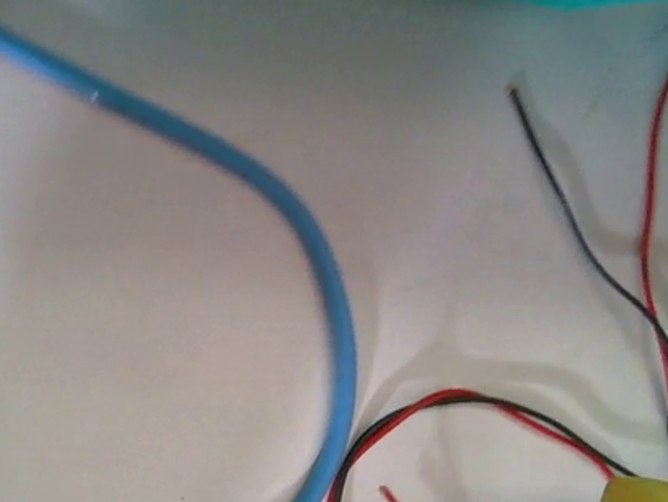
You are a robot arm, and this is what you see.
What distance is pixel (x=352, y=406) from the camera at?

10.3 in

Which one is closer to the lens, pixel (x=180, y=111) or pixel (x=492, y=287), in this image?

pixel (x=180, y=111)

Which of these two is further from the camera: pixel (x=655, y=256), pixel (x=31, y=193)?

pixel (x=655, y=256)

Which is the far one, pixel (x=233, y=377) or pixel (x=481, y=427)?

pixel (x=481, y=427)

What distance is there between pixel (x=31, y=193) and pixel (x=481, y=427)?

8.4 in

